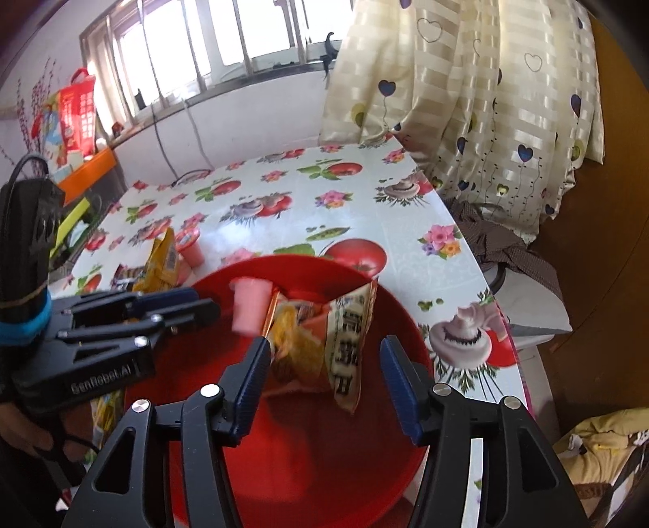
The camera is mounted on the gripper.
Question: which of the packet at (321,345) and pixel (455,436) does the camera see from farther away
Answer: The packet at (321,345)

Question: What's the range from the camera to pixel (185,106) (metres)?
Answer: Roughly 0.491 m

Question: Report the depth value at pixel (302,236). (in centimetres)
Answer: Roughly 30.9 cm

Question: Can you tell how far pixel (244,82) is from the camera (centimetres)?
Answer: Roughly 47.2 cm

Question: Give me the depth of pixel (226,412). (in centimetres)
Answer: Roughly 6.8 cm

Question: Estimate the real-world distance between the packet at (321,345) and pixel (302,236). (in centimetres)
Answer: Roughly 19.8 cm

